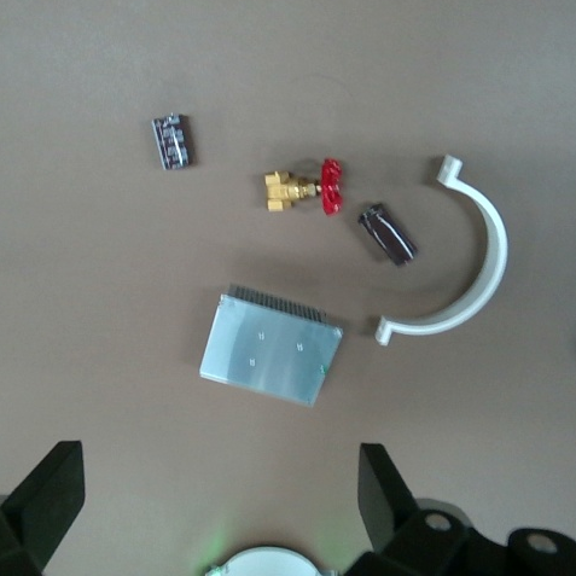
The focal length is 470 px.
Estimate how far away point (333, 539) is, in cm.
63.6
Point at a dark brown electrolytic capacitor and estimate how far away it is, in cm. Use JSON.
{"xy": [376, 220], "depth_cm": 45.1}
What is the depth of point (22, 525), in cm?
11.4
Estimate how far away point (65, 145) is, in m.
0.461
